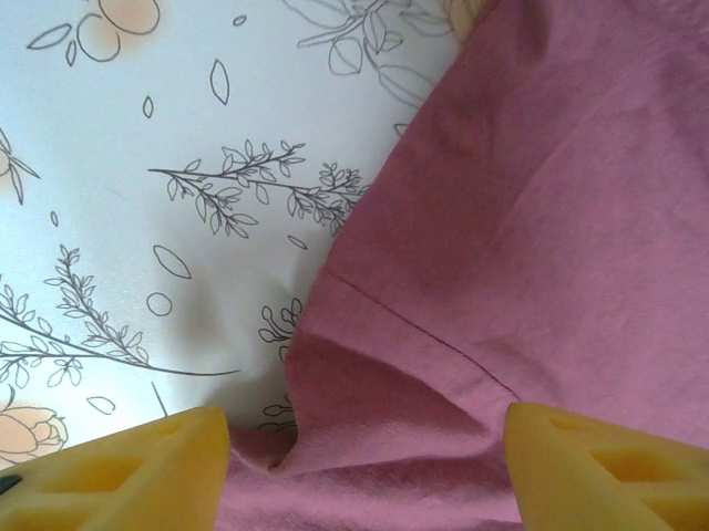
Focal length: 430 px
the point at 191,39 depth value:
10.0 centimeters
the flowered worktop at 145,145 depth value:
10.2 centimeters
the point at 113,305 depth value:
10.7 centimeters
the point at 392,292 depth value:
11.9 centimeters
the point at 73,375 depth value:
10.8 centimeters
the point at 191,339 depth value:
11.1 centimeters
